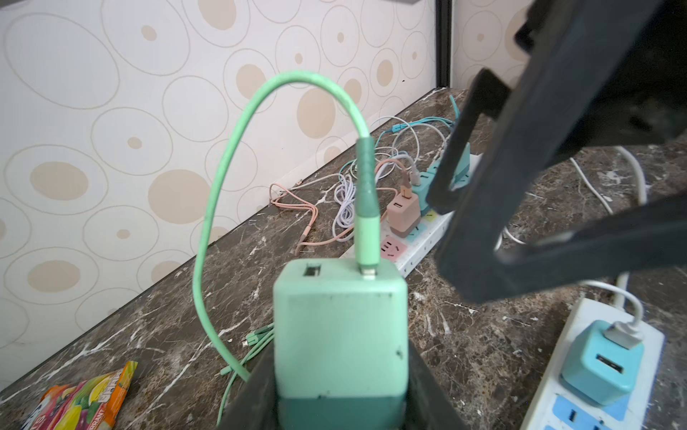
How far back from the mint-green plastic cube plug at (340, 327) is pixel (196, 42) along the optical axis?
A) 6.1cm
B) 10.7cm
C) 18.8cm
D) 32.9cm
D) 32.9cm
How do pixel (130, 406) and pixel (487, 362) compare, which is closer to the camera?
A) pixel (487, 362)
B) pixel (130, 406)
A) pixel (487, 362)
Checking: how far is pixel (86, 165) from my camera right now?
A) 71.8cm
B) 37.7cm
B) 37.7cm
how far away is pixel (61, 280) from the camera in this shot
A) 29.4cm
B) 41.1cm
B) 41.1cm
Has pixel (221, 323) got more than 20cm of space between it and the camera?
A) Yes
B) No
A) Yes
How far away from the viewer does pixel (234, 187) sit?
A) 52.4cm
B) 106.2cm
A) 52.4cm
